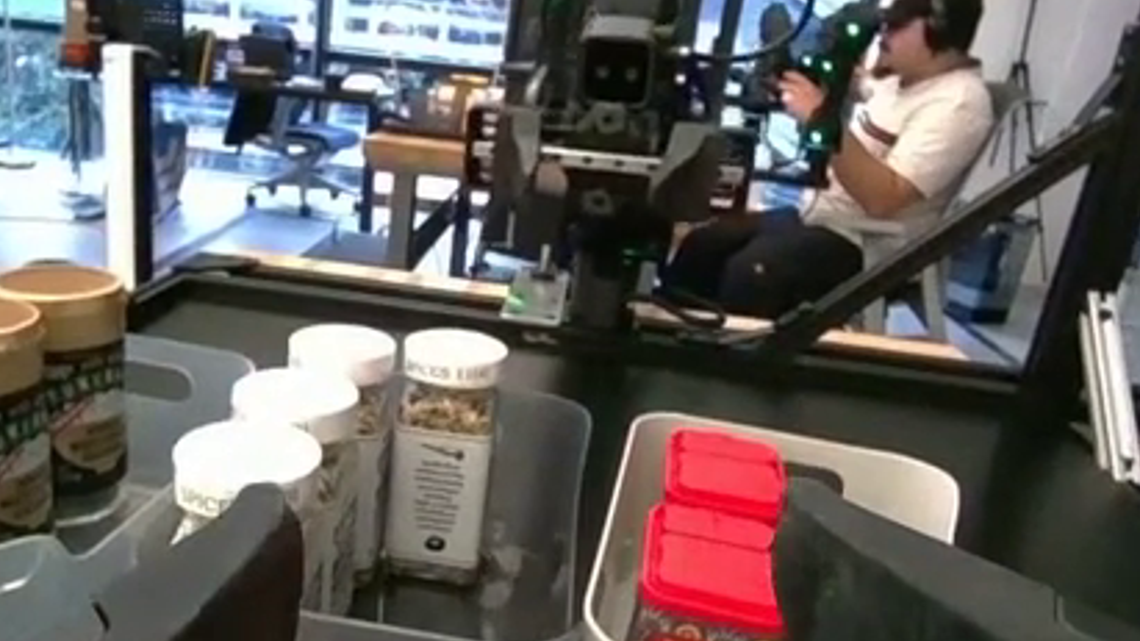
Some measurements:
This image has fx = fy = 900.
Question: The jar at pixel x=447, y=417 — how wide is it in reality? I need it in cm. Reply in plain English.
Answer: The physical width of the jar at pixel x=447, y=417 comes out to 4 cm.

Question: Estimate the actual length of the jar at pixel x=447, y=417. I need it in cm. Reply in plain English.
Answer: Measured end to end, the jar at pixel x=447, y=417 is approximately 11 cm.

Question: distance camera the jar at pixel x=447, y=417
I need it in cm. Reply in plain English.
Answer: The camera's distance to the jar at pixel x=447, y=417 comes out to 39 cm.

